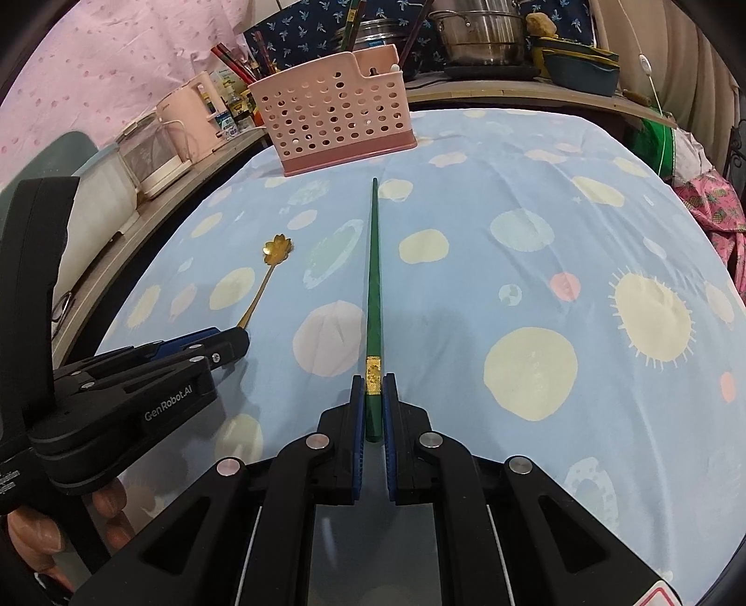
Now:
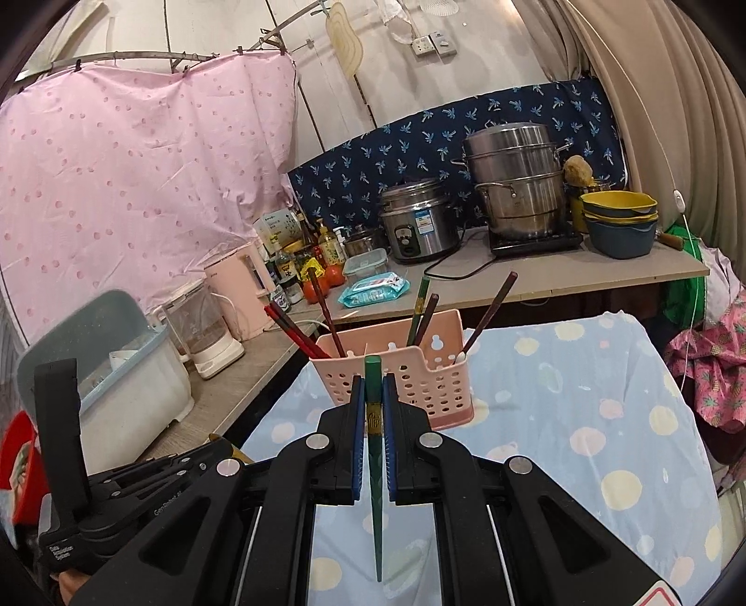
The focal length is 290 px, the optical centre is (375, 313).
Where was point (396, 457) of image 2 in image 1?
on the gripper
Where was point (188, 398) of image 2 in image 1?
[133, 210]
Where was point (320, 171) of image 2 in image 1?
[276, 26]
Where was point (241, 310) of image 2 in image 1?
[191, 134]
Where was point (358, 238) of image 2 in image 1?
hidden
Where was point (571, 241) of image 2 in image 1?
[528, 71]
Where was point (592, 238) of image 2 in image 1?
[552, 78]
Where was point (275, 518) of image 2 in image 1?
on the gripper
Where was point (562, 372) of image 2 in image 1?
[512, 125]
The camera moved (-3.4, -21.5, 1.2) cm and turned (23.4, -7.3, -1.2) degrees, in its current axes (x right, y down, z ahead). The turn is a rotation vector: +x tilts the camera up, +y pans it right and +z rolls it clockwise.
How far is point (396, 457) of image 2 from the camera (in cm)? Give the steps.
In image 1: it moves with the camera, so can't triangulate
Depth by eye ≈ 7.4 cm
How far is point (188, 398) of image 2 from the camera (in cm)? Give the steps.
In image 1: (133, 210)
Lens distortion: too large to triangulate
Depth by eye ≈ 50.5 cm
